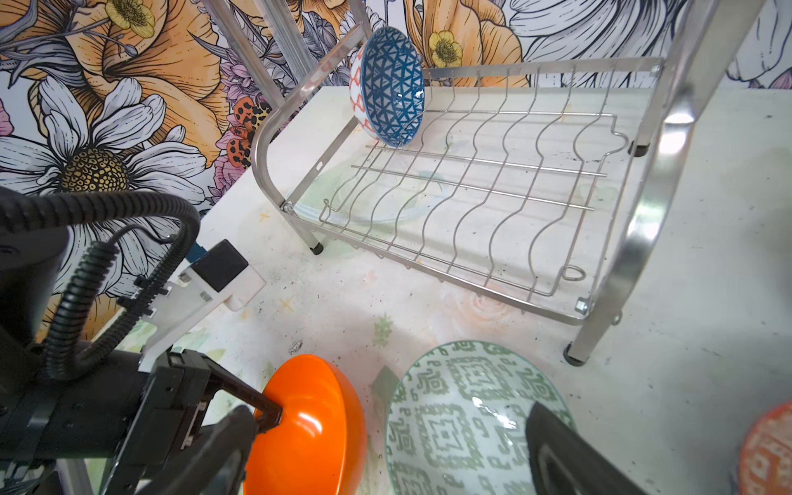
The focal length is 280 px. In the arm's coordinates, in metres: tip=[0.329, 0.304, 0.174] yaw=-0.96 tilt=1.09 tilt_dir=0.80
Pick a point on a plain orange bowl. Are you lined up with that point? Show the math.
Plain orange bowl: at (309, 454)
Going straight down, the gripper lands at: (453, 443)
Offset right in the picture: about -0.113 m
Offset up in the picture: about -0.006 m
Picture right, in the arm's axes = (cos(yaw), sin(yaw)) = (cos(-0.96), sin(-0.96)) = (0.574, -0.819)
Picture up, in the arm's axes = (-sin(yaw), cos(yaw)) = (0.819, 0.574)
Move = offset right * picture right + offset up * picture up = -0.113 * (0.574, -0.819) + (-0.006) * (0.819, 0.574) = (-0.070, 0.089) m
Goal = tip + move = (0.329, 0.304) + (-0.070, 0.089) = (0.259, 0.393) m
Distance to move = sqrt((-0.070)^2 + 0.089^2) = 0.113 m
Lined up (within 0.02 m)? 0.113 >= 0.02, so no
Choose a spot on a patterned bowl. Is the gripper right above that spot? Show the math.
Patterned bowl: at (386, 85)
Going straight down, the gripper lands at: (453, 443)
Offset right in the picture: about -0.027 m
Offset up in the picture: about 0.382 m
Picture right, in the arm's axes = (cos(yaw), sin(yaw)) = (cos(-0.96), sin(-0.96)) = (0.574, -0.819)
Picture up, in the arm's axes = (-sin(yaw), cos(yaw)) = (0.819, 0.574)
Move = offset right * picture right + offset up * picture up = -0.027 * (0.574, -0.819) + 0.382 * (0.819, 0.574) = (0.297, 0.241) m
Goal = tip + move = (0.329, 0.304) + (0.297, 0.241) = (0.626, 0.545) m
Distance to move = sqrt(0.297^2 + 0.241^2) = 0.382 m
Lined up (within 0.02 m)? 0.382 >= 0.02, so no
